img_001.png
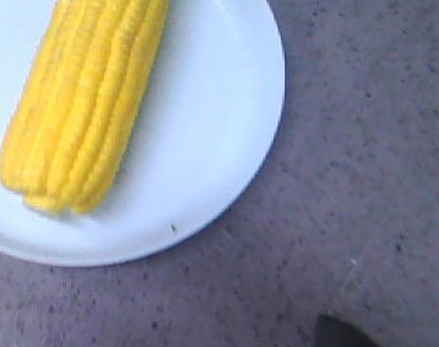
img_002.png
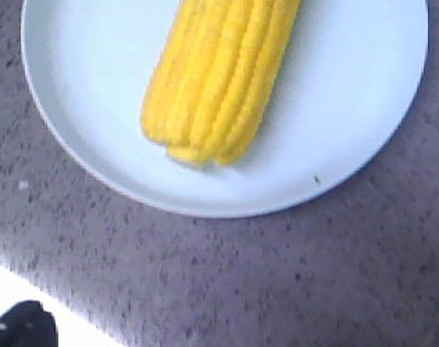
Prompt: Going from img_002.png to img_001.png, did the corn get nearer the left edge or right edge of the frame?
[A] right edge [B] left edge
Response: B

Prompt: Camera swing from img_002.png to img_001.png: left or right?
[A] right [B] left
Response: A

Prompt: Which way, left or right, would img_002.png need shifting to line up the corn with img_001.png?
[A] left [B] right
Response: A

